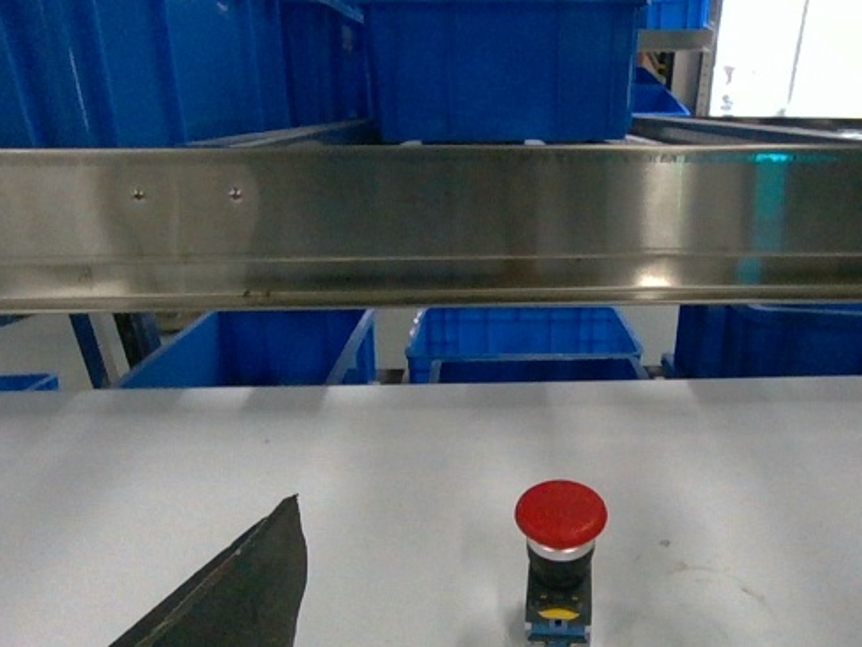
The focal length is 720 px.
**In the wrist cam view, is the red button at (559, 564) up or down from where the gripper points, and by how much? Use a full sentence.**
The gripper-frame vertical offset from the gripper line to the red button at (559, 564) comes out to 14.2cm down.

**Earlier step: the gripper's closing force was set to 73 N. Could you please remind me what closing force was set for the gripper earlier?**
The gripper's closing force was set to 73 N.

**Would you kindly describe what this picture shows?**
A push button with a red mushroom-shaped head is on a pale work surface, with a metal shelf beam and blue plastic bins behind it and a dark shape at the lower left.

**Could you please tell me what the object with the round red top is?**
A mushroom-head push button

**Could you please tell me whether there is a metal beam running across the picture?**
Yes, a shiny metal beam runs across the picture.

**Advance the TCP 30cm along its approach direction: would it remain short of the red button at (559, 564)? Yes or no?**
no

